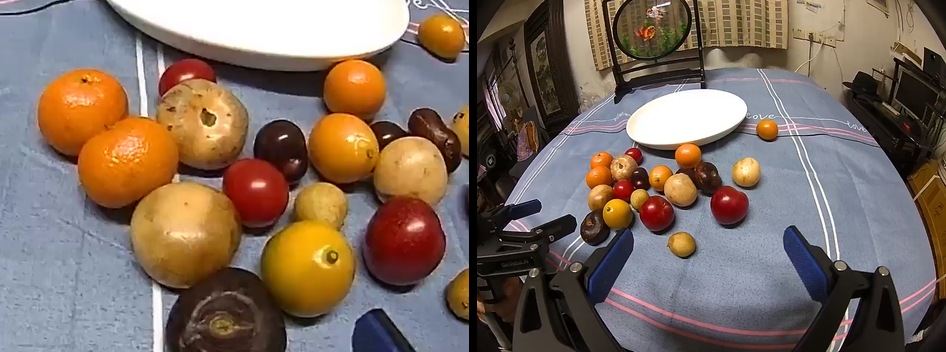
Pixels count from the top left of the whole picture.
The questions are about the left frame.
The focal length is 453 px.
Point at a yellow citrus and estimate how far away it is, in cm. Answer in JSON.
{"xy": [308, 266], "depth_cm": 15.6}
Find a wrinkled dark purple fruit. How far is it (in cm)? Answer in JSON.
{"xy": [225, 333], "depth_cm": 15.3}
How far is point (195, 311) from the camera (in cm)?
15.7
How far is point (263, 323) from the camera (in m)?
0.155
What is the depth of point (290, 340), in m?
0.170
